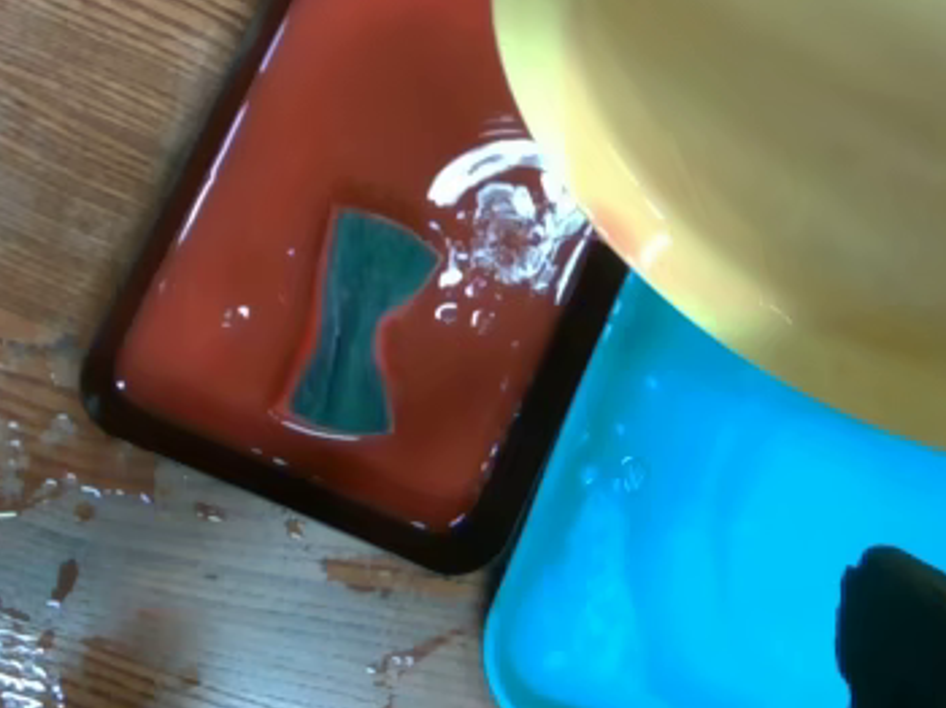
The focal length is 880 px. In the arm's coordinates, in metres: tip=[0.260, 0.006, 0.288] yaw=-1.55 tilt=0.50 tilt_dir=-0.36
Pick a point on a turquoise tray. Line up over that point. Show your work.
Turquoise tray: pixel (723, 490)
Going straight down, the gripper lands at: (279, 358)
Offset right in the picture ≈ 0.211 m
Offset up in the picture ≈ -0.065 m
Picture right, in the arm's axes = (cos(yaw), sin(yaw)) = (cos(-1.55), sin(-1.55)) = (0.021, -1.000)
Picture up, in the arm's axes = (-sin(yaw), cos(yaw)) = (1.000, 0.021)
Move = offset right * picture right + offset up * picture up = 0.211 * (0.021, -1.000) + (-0.065) * (1.000, 0.021) = (-0.061, -0.212) m
Target = tip + move = (0.260, 0.006) + (-0.061, -0.212) = (0.199, -0.206) m
Length of the move = sqrt((-0.061)^2 + (-0.212)^2) = 0.221 m
Already lined up (within 0.02 m)? 0.221 >= 0.02, so no
